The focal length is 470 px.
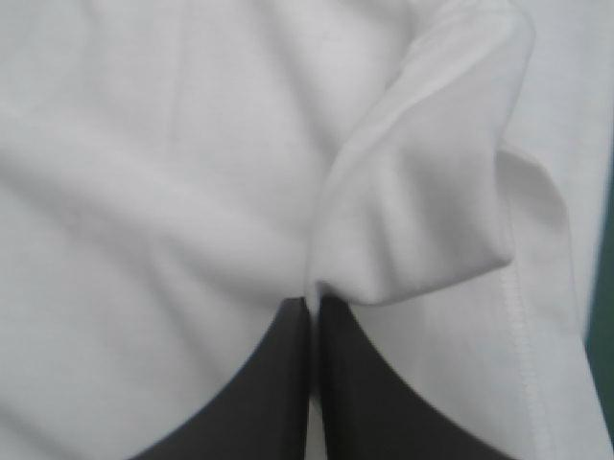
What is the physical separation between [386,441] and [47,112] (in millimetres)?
185

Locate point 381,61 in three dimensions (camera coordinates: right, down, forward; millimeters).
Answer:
(26, -50, 163)

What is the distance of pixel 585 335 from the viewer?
0.485 ft

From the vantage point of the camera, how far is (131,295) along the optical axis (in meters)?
0.182

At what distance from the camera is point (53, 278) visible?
190mm

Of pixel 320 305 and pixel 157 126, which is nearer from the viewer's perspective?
pixel 320 305

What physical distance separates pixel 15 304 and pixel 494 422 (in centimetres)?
18.2

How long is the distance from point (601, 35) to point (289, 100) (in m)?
0.101

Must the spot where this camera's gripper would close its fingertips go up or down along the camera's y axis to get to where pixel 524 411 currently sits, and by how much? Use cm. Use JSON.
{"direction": "down", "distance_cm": 3.1}

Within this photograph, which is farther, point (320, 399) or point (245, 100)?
point (245, 100)

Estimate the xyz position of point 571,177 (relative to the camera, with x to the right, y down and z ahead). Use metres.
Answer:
(0.082, -0.009, 0.149)

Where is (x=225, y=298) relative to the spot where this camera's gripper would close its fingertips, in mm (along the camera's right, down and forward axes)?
(-30, 1, 50)

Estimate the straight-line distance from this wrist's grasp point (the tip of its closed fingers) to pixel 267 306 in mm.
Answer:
49

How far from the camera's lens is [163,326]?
0.584ft

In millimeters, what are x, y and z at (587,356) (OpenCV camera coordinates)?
(87, 46, 147)

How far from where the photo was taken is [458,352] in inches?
5.98

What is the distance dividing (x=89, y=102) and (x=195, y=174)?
0.053m

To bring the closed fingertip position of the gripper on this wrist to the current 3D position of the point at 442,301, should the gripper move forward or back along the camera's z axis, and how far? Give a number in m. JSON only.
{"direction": "forward", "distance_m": 0.031}

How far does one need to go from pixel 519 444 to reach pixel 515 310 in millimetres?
40

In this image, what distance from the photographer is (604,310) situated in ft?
0.482

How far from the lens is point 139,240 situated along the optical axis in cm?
18.1

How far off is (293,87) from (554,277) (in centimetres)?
10.7

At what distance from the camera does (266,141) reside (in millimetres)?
172

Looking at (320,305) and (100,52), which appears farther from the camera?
(100,52)

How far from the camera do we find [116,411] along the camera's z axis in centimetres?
18.2
